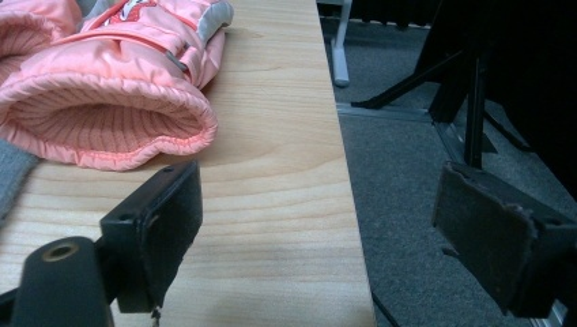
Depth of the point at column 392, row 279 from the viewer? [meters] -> 0.730 meters.
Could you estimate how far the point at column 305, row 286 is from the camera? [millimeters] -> 121 millimeters.
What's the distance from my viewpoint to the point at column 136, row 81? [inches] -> 4.8 inches.
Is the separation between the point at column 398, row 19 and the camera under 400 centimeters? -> Yes.
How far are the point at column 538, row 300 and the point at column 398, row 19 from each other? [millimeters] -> 2192 millimeters.
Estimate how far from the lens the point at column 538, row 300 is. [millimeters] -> 65 millimeters.
